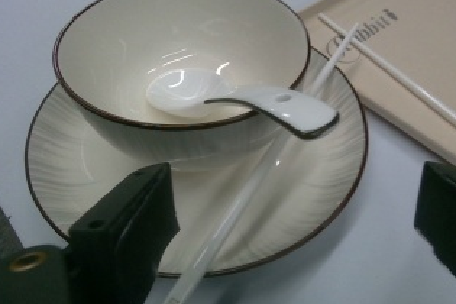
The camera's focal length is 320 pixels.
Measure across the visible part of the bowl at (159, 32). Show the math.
Physical size ≈ 10.4 cm
Edges: (58, 77), (300, 77)
Size in the image = 300 - 58 = 242 px
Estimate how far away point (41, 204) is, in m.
0.141
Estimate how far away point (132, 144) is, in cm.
12.6
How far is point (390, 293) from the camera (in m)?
0.157
